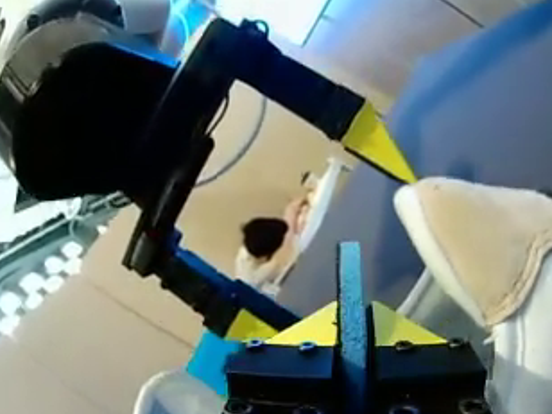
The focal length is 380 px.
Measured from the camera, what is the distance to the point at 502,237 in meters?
0.077

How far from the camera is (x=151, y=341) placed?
2.438 m

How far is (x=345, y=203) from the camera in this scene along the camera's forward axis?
86.0cm

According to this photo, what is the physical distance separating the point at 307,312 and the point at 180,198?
524 millimetres

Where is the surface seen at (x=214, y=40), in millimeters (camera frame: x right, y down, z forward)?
(-29, -69, 149)

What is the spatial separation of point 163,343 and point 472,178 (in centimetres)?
256.7

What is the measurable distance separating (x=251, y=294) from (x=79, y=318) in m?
2.575

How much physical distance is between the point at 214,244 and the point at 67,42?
253.1cm

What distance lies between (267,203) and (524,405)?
237.9 cm

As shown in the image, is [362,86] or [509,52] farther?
[362,86]

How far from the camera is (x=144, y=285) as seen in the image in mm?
2573

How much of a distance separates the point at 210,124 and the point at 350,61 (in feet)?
6.557

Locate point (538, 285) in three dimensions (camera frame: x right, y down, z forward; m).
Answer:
(0.059, 0.020, 0.071)

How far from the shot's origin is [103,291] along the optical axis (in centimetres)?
244.0

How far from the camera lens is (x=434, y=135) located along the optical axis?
1.607 feet

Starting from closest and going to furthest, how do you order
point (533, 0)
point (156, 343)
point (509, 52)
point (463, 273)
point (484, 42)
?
point (463, 273) < point (509, 52) < point (484, 42) < point (533, 0) < point (156, 343)

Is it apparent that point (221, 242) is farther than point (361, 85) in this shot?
Yes

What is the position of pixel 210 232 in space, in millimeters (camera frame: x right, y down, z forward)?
(-450, 175, 2571)

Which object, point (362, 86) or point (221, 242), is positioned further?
point (221, 242)

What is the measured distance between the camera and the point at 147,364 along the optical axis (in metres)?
2.352

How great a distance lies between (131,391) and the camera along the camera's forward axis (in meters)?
2.174

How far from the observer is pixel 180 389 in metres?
0.143

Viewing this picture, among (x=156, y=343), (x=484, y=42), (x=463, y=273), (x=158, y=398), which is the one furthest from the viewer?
(x=156, y=343)
